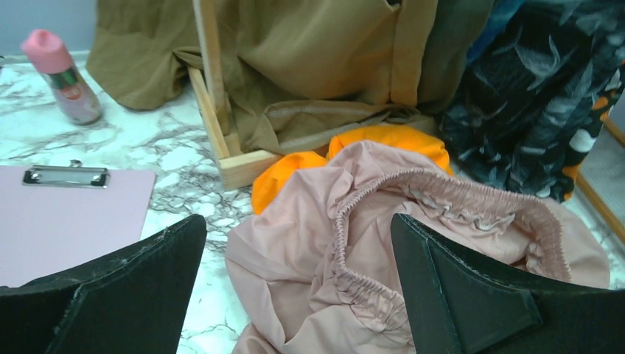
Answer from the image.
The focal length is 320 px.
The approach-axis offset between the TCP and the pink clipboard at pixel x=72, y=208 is six inches.
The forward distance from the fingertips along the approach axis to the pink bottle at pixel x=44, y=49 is eleven inches.
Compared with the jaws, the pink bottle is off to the left.
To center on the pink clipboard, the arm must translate left.
